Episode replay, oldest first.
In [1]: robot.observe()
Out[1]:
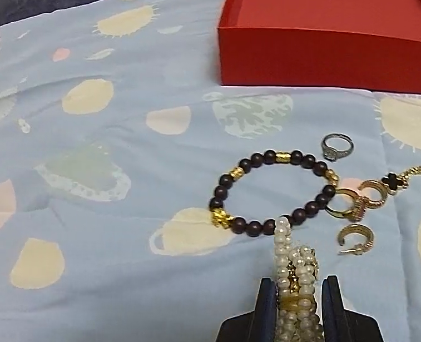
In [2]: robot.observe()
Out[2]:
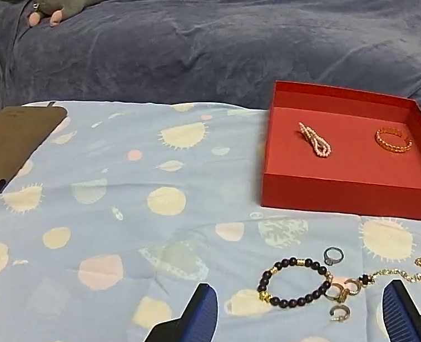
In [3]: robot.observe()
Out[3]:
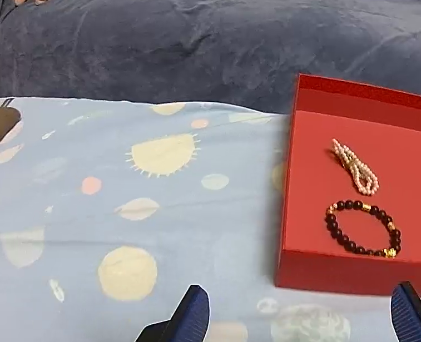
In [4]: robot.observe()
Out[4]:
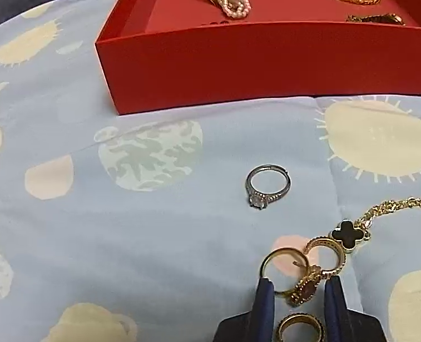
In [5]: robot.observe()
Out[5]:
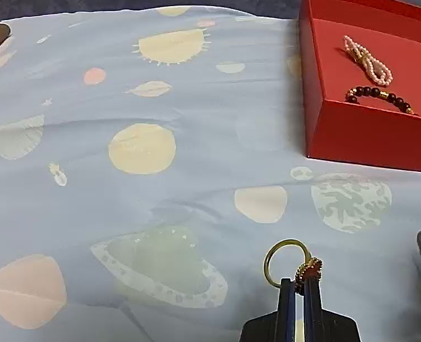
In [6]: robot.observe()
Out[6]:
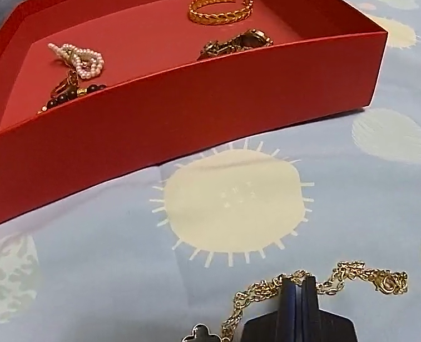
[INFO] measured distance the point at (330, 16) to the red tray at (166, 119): 126mm.
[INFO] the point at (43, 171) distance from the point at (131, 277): 65mm.
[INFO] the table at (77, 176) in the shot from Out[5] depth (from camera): 209mm.
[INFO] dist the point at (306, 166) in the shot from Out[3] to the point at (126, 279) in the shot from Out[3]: 196mm.
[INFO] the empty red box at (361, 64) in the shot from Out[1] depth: 222mm.
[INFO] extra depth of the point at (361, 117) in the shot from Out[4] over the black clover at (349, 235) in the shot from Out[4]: 39mm.
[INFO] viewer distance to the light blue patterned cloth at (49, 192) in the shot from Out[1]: 202mm.
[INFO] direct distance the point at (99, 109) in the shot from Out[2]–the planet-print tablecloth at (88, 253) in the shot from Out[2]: 306mm.
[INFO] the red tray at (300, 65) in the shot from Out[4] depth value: 173mm.
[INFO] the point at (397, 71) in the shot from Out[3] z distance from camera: 679mm.
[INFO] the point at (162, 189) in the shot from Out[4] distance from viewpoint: 159mm.
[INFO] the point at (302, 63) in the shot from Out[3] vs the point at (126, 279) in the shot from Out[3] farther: The point at (302, 63) in the shot from Out[3].
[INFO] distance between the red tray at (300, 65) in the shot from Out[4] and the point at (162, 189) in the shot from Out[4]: 95mm.
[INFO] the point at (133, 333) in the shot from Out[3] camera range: 207mm.
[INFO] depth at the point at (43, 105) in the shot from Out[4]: 215mm.
